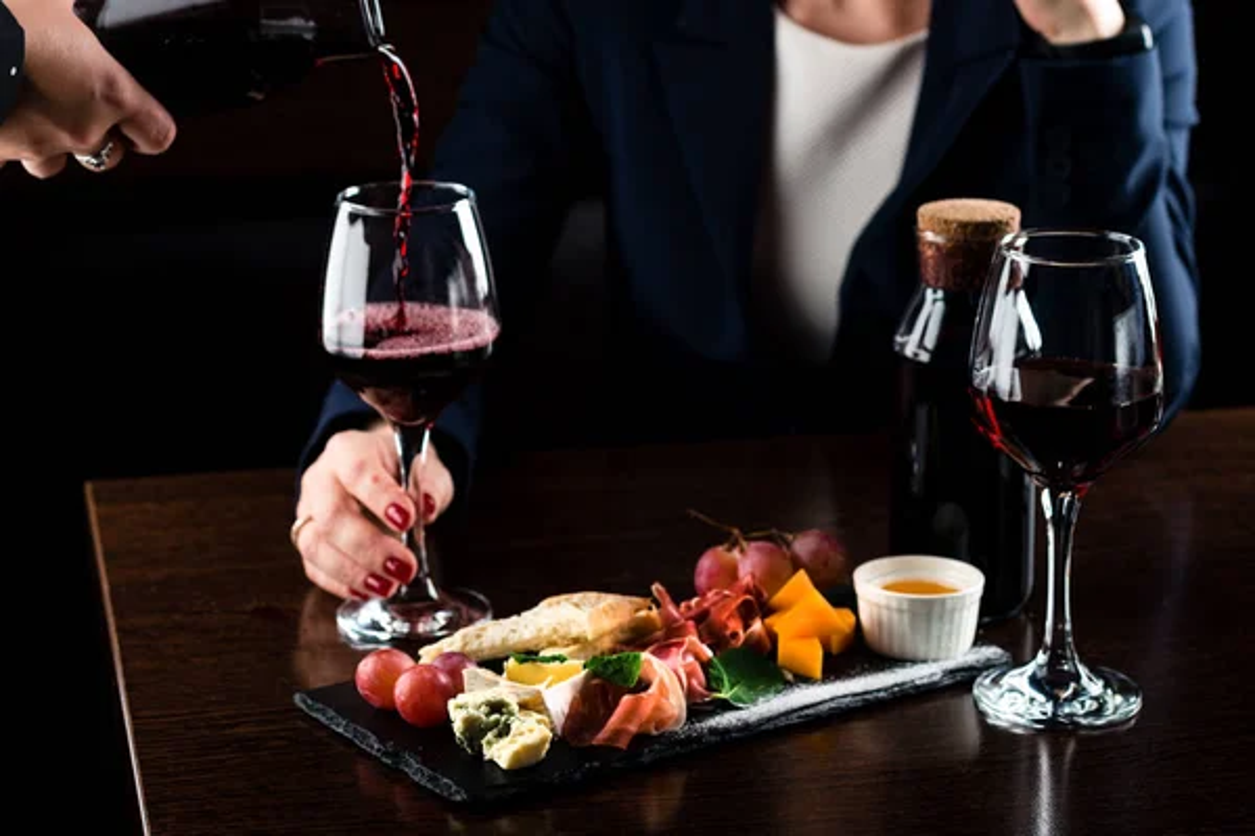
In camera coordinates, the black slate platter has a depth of 3.9 ft.
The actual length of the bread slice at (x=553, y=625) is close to 0.4 ft.
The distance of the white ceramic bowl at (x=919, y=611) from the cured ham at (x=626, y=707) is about 0.6 ft.
